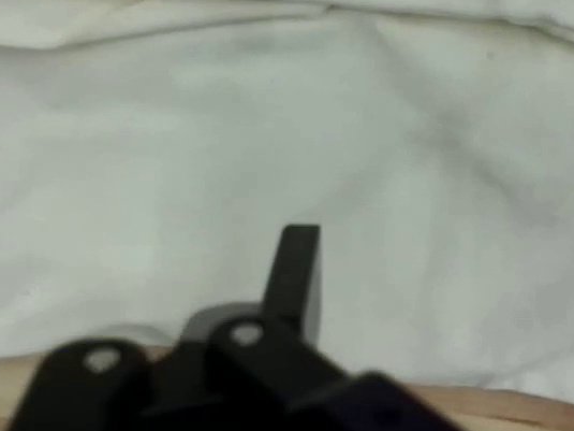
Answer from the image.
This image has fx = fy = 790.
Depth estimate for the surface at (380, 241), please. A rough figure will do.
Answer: Its depth is about 24 cm.
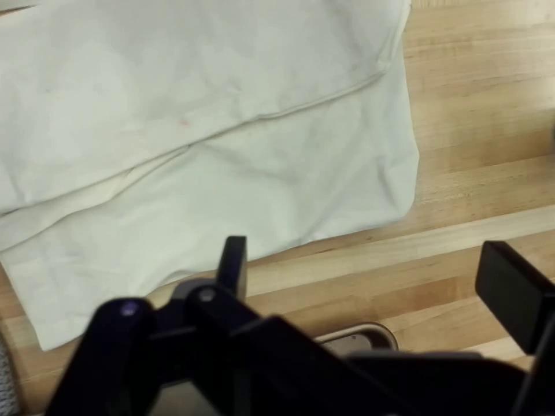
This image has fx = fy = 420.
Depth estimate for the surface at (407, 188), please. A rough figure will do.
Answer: Its depth is about 37 cm.
